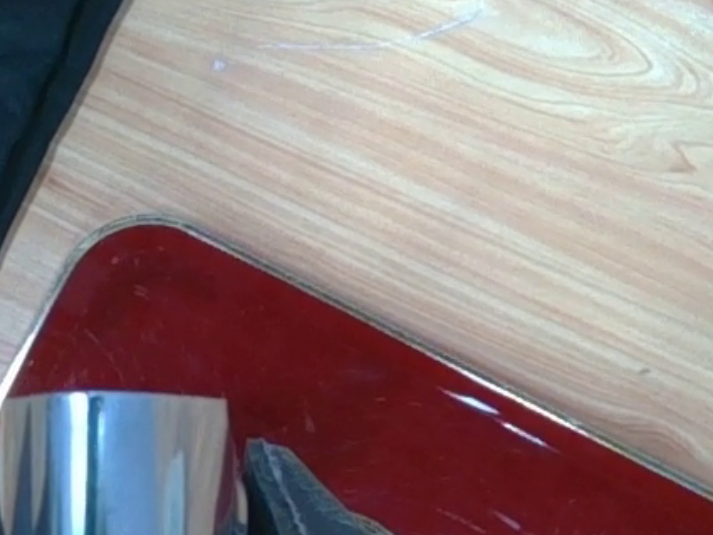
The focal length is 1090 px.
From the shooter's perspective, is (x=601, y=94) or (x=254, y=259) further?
(x=601, y=94)

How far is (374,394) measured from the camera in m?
0.34

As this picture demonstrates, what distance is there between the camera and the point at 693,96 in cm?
36.8

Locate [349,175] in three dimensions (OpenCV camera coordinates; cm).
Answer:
(-0.4, -2.9, 35.7)

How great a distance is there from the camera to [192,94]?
0.36 m

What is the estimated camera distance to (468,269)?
356 millimetres

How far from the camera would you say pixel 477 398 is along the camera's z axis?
343mm

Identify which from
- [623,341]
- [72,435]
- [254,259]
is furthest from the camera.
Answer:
[623,341]

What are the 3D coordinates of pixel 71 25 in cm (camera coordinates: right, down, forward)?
(-9.2, -7.9, 34.5)

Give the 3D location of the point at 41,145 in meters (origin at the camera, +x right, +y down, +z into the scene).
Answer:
(-0.103, -0.040, 0.345)

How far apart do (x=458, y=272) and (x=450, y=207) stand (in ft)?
0.07

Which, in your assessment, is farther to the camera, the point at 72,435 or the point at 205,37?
the point at 205,37

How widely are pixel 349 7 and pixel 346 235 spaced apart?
74 mm

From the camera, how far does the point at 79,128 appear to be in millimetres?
352

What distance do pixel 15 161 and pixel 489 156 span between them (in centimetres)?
15.1

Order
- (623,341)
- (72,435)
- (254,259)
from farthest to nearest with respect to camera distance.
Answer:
(623,341)
(254,259)
(72,435)

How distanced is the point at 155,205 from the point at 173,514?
0.25 m

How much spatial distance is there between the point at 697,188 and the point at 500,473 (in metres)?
0.11

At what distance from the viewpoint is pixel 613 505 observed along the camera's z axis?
34.5 centimetres

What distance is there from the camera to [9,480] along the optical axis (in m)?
0.11

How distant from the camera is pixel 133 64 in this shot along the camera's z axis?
356 millimetres

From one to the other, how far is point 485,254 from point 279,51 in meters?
0.09
